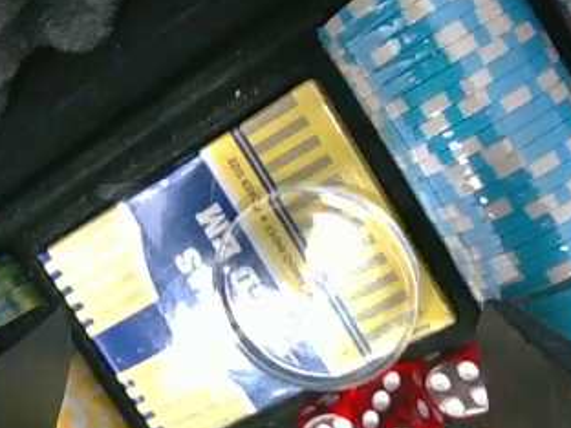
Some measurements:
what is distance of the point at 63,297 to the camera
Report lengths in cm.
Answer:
That's 19.6 cm.
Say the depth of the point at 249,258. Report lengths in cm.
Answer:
It's 17.6 cm away.
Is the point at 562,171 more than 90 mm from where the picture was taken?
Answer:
Yes
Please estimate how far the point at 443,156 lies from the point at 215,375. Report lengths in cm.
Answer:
8.8 cm or so.
